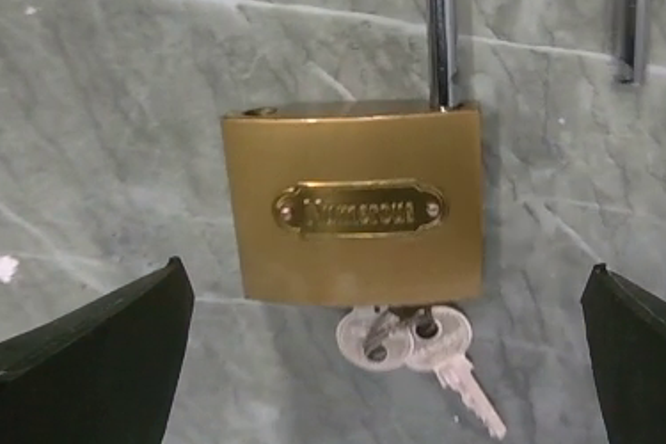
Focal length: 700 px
the key @ (439,356) left-right relation to gripper ... right
the brass padlock @ (356,196) forward distance from tips along the approach axis (millimetres) ... 17
the brass padlock @ (356,196) sideways correction (millimetres) ... left by 6
